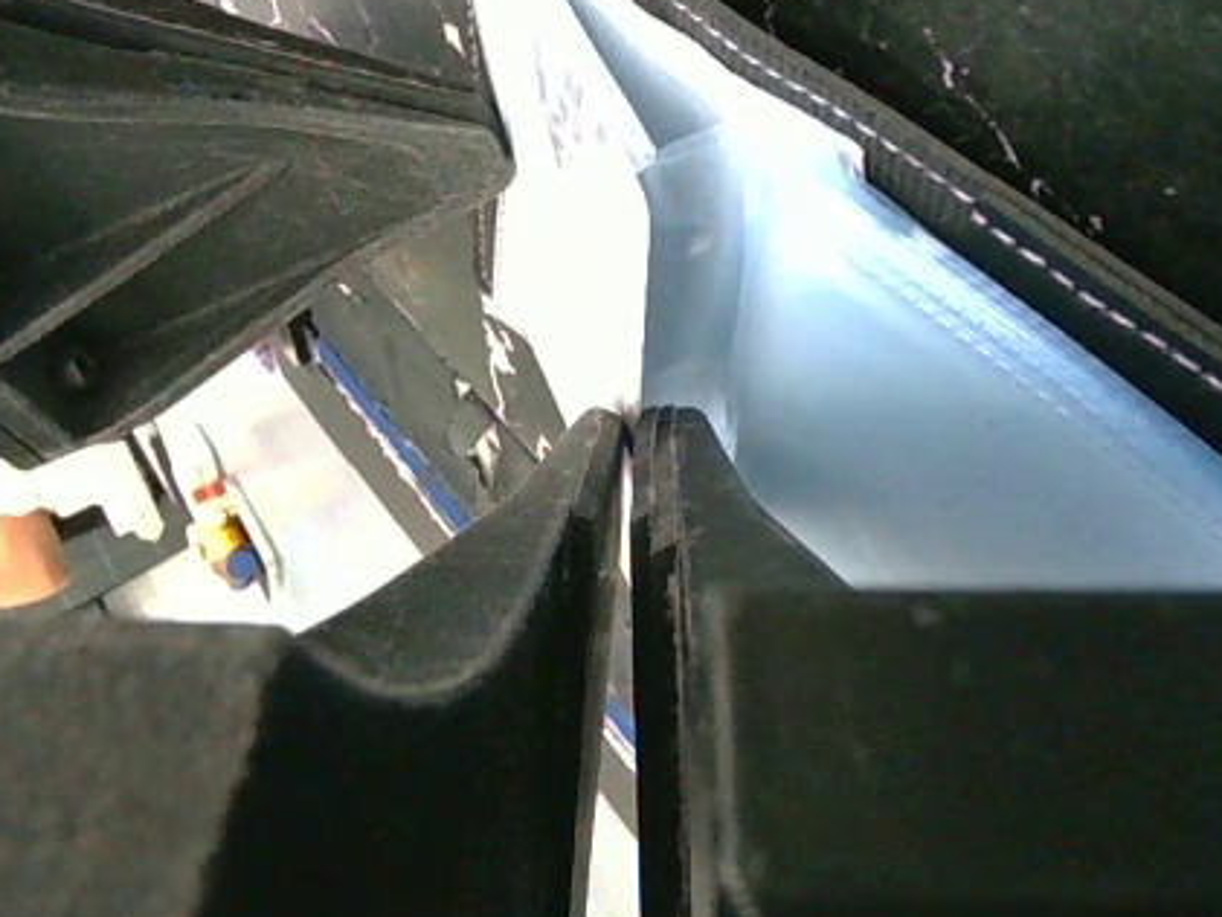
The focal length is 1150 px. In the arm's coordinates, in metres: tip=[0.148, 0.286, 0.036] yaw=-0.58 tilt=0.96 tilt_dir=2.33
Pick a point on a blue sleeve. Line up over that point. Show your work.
Blue sleeve: pixel (1011, 372)
Going straight down, the gripper lands at: (758, 358)
Gap right in the image ≈ 0.045 m
Gap up in the image ≈ 0.037 m
Image right, in the arm's axes = (cos(yaw), sin(yaw)) = (cos(-0.58), sin(-0.58)) = (0.836, -0.548)
Image up, in the arm's axes = (-sin(yaw), cos(yaw)) = (0.548, 0.836)
Move = gap right · image right + gap up · image up = 0.045 · (0.836, -0.548) + 0.037 · (0.548, 0.836) = (0.058, 0.006) m
Target = tip + move = (0.148, 0.286) + (0.058, 0.006) = (0.206, 0.292) m
Distance to move = √(0.058² + 0.006²) = 0.058 m
Lined up before the move (within 0.02 m)? 0.058 ≥ 0.02, so no
